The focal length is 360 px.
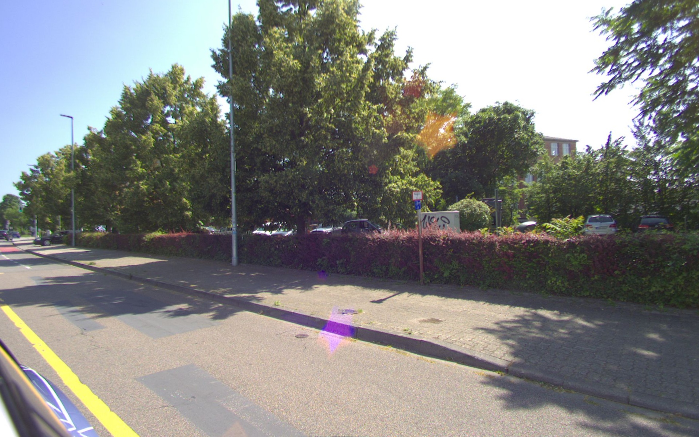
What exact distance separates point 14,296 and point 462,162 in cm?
2009

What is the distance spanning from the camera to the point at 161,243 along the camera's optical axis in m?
17.1

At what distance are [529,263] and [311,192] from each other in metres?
6.17

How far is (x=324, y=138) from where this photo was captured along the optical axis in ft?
33.1

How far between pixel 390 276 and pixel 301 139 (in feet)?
16.9

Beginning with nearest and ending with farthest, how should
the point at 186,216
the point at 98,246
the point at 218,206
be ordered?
the point at 218,206 → the point at 186,216 → the point at 98,246

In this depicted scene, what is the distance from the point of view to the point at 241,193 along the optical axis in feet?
44.9

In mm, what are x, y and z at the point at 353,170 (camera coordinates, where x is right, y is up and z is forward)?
(277, 1302, 10437)

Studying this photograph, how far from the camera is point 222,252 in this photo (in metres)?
13.4

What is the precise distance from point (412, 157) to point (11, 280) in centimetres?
1438

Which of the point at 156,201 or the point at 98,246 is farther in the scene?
the point at 98,246

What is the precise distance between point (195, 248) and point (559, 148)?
5801cm

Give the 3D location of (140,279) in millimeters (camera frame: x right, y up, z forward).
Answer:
(-5987, -1767, 10688)

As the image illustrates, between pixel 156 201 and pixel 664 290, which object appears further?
pixel 156 201

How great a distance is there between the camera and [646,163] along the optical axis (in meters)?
23.9

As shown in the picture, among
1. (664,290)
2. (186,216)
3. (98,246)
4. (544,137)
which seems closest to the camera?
(664,290)

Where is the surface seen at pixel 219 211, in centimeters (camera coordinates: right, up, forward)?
(-494, 23, 1436)

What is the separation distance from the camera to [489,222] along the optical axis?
44.1 ft

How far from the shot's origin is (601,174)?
89.4 feet

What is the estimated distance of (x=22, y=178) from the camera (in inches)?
1542

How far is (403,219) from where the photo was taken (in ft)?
38.8

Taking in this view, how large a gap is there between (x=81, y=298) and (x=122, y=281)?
119 inches
